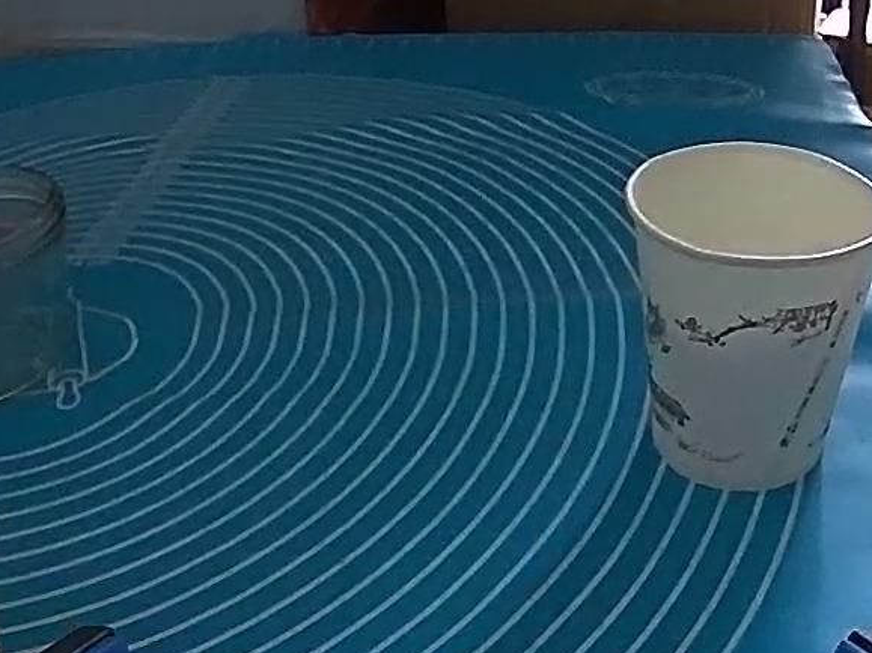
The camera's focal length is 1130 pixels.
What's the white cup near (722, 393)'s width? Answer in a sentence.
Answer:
The span of the white cup near (722, 393) from edge to edge is 5.6 centimetres.
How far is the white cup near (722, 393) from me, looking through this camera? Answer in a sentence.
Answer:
The white cup near (722, 393) sits 28.4 centimetres from the camera.
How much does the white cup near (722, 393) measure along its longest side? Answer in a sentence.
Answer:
Lengthwise, the white cup near (722, 393) comes in at around 9.5 centimetres.
